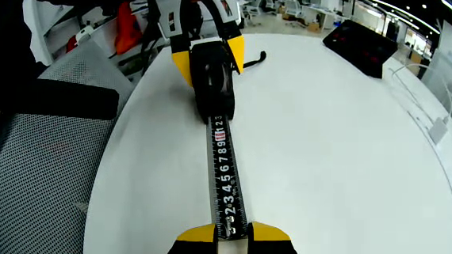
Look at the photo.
Does a 6 cm opening suffice to grasp the tape measure across its width? True or false? true
